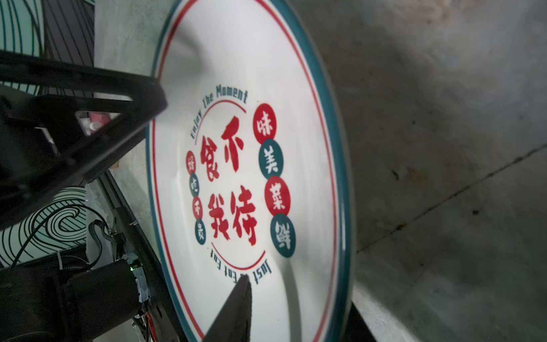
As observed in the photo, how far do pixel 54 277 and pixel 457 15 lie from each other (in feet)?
1.20

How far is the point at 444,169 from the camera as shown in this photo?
0.08 meters

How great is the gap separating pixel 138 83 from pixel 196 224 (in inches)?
4.06

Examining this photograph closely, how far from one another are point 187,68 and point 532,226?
176 mm

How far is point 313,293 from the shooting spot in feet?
0.32

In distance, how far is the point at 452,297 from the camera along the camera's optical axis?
0.08 metres

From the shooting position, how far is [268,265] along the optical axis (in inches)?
4.93

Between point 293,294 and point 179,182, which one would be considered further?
point 179,182

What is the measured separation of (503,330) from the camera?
0.07 meters

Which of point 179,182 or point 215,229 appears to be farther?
point 179,182

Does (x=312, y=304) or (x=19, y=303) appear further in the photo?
(x=19, y=303)

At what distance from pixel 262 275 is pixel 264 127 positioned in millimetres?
77

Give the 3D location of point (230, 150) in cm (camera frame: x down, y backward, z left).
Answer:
(-1.2, -14.0, 2.6)

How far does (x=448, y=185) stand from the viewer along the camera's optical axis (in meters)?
0.07

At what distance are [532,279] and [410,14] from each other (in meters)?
0.09

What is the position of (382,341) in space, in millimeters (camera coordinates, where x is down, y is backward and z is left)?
(69, -100, -48)

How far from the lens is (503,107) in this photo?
6.3 cm

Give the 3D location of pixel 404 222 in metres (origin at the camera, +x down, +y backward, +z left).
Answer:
(0.018, -0.087, -0.052)

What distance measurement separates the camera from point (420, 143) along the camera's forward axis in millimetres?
79

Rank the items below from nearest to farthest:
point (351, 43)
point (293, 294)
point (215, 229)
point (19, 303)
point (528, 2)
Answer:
point (528, 2), point (351, 43), point (293, 294), point (215, 229), point (19, 303)

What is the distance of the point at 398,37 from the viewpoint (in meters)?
0.08

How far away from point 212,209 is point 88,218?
497 mm

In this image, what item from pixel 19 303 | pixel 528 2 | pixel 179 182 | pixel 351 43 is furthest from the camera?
pixel 19 303
